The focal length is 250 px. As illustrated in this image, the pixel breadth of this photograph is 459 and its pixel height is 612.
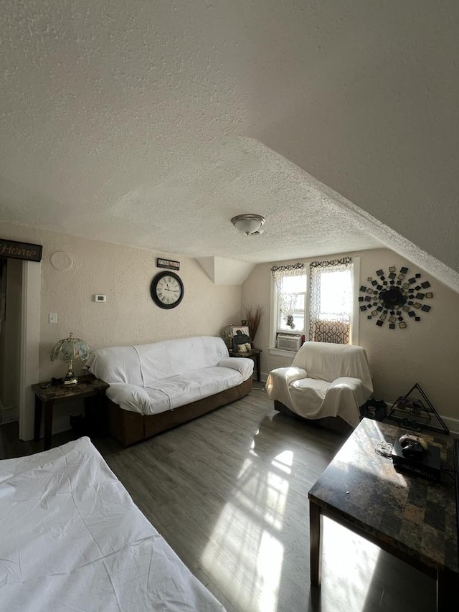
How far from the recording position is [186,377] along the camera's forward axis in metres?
3.34

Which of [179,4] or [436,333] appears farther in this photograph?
[436,333]

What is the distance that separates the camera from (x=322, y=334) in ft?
12.7

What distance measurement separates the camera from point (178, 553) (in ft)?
4.66

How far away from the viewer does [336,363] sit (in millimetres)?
3293

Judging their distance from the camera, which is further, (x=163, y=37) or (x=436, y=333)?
(x=436, y=333)

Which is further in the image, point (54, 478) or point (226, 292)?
point (226, 292)

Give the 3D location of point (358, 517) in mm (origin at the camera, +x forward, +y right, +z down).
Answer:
(1143, 598, 982)

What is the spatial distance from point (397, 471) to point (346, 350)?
193cm

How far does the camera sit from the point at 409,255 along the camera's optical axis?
171 cm

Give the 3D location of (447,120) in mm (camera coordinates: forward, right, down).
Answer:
(709, 627, -533)

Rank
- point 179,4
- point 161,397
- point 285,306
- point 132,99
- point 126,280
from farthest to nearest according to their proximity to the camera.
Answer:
point 285,306 > point 126,280 > point 161,397 > point 132,99 > point 179,4

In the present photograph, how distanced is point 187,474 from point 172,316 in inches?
90.1

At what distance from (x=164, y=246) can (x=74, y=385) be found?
196cm

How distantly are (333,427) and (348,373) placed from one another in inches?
28.9

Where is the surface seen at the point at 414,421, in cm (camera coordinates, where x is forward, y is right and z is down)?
(289, 218, 136)

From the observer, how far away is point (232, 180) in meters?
1.59

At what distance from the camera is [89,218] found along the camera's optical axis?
7.47 feet

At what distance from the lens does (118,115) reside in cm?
105

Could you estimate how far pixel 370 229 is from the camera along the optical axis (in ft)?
5.56

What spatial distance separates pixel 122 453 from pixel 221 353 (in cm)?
210

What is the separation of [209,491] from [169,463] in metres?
0.50

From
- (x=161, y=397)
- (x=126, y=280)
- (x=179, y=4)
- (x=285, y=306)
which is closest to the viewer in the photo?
(x=179, y=4)
